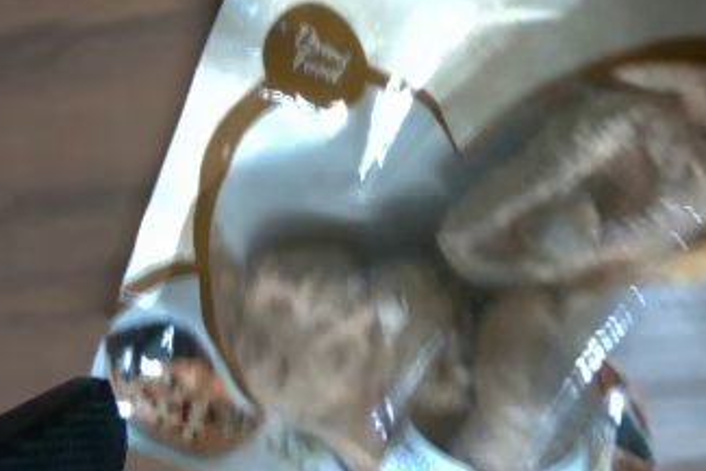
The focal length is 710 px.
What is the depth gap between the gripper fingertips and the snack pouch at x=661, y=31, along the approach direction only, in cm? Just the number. 4.5
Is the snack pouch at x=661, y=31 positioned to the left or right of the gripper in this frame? right
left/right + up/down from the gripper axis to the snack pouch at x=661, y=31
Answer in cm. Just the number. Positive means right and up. [3.5, 4.1]
